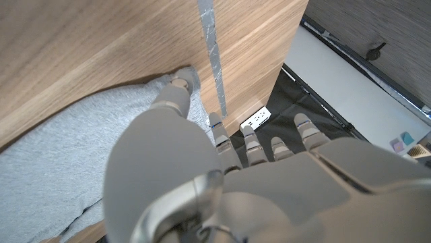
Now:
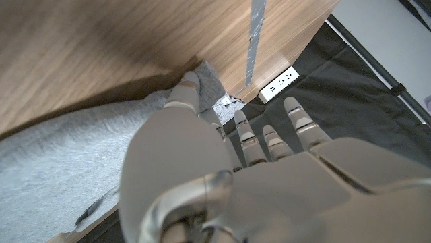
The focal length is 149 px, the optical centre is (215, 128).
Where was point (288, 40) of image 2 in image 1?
[250, 84]
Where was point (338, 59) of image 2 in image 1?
[301, 103]
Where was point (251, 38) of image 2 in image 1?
[216, 80]
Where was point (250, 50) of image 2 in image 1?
[218, 87]
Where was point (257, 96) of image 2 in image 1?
[239, 130]
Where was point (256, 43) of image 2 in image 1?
[221, 83]
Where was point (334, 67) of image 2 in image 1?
[299, 109]
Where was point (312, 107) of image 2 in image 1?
[285, 140]
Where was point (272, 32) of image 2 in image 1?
[232, 77]
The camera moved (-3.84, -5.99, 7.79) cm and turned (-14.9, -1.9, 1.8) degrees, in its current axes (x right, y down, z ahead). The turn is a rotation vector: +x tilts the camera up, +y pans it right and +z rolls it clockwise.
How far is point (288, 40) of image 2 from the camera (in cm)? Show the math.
In image 1: (250, 84)
Lens distortion: small, but non-square pixels can throw off triangulation
Depth by eye ≈ 29.4 cm
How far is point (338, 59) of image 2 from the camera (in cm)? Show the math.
In image 1: (301, 103)
Lens distortion: small, but non-square pixels can throw off triangulation
Depth by eye ≈ 55.7 cm
